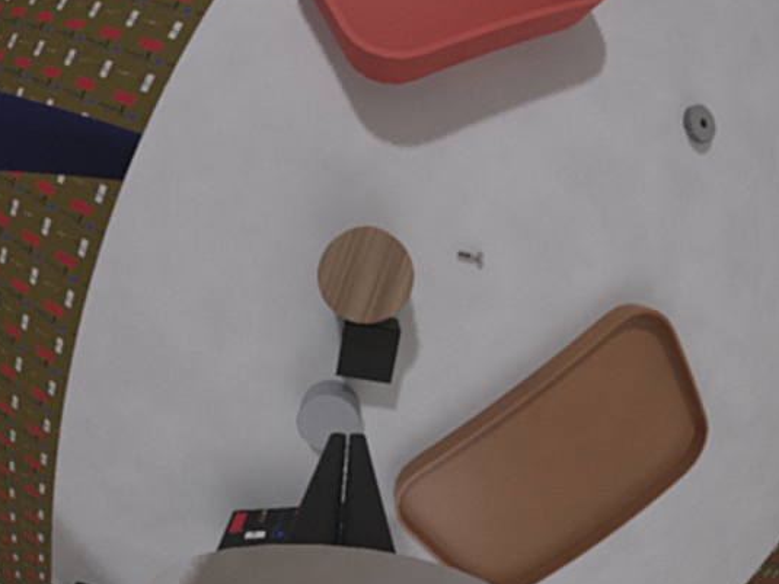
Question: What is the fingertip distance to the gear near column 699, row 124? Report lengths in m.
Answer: Distance is 0.340 m.

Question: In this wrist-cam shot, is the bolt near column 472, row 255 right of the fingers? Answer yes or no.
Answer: yes

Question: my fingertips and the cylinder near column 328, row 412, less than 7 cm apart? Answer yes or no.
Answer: no

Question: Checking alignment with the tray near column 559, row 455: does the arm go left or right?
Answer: Right!

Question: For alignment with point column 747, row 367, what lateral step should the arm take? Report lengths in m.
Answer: 0.370 m to the right, approximately.

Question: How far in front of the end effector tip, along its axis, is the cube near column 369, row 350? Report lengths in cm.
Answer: Something like 11.5 cm.

